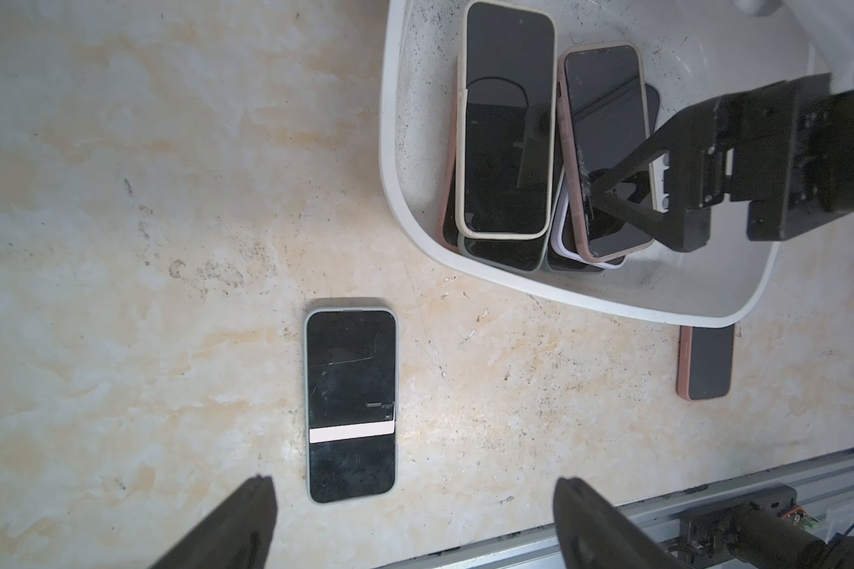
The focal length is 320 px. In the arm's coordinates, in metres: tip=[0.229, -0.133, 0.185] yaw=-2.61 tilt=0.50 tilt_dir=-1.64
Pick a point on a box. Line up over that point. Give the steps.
Box: at (389, 148)
Going straight down, the gripper lands at: (341, 358)
Gap right in the image ~ 0.022 m
Gap up in the image ~ 0.125 m
Image right, in the arm's axes = (cos(yaw), sin(yaw)) = (cos(-2.61), sin(-2.61)) = (-0.862, -0.507)
Image up, in the arm's axes = (-sin(yaw), cos(yaw)) = (0.507, -0.862)
Move = gap right * image right + gap up * image up = 0.022 * (-0.862, -0.507) + 0.125 * (0.507, -0.862) = (0.044, -0.119) m
Target = tip + move = (0.229, -0.133) + (0.044, -0.119) = (0.273, -0.252) m
Length of the move = sqrt(0.044**2 + (-0.119)**2) = 0.127 m
Lined up before moving (within 0.02 m)? 0.127 >= 0.02, so no
